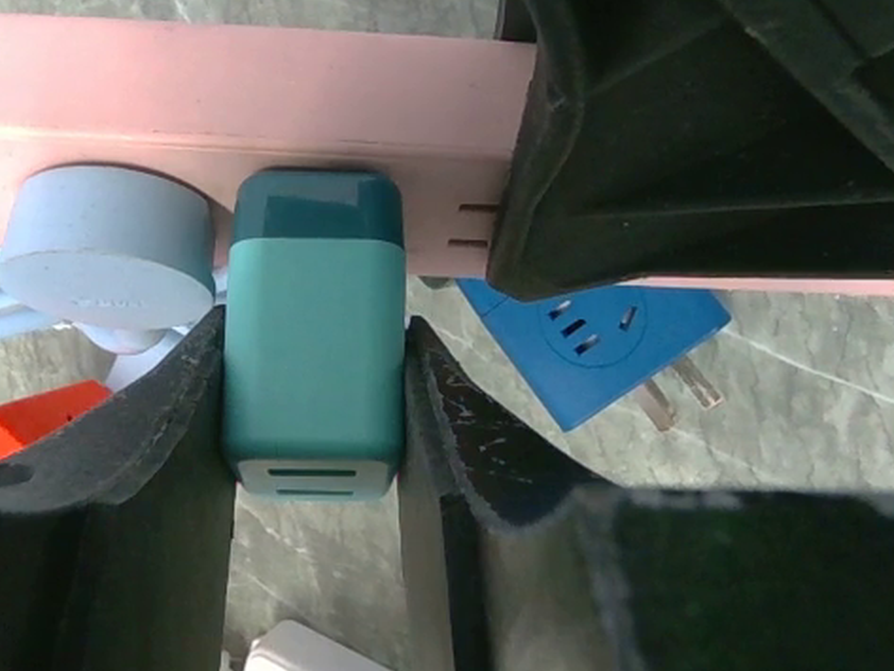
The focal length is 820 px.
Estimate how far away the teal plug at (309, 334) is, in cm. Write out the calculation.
Real size: about 2.5 cm
Edge pixels: (225, 333), (403, 337)
Apparent size = sqrt((403 - 225)^2 + (337 - 333)^2) = 178 px
Distance from the camera = focal length * real size / apparent size = 820 * 2.5 / 178 = 11.5 cm
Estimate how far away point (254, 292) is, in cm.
11.8
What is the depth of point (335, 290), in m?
0.118
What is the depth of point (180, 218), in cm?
13.2
